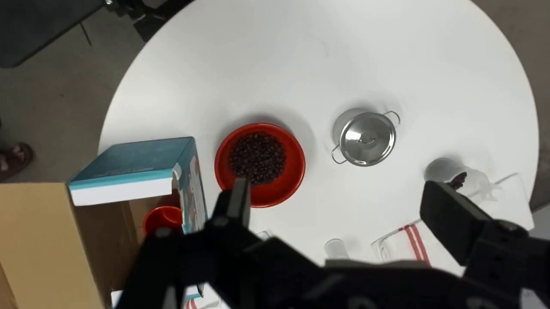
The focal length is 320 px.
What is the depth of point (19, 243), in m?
0.46
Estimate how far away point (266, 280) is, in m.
0.09
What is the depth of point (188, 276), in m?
0.11
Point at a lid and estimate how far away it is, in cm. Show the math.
Location: (367, 137)
Endpoints: (340, 139), (395, 139)
Apparent span = 395 − 340 = 55 px
True span ≈ 9.6 cm
Distance from the camera = focal length × true span ÷ apparent span = 320 × 9.6 ÷ 55 = 55.9 cm
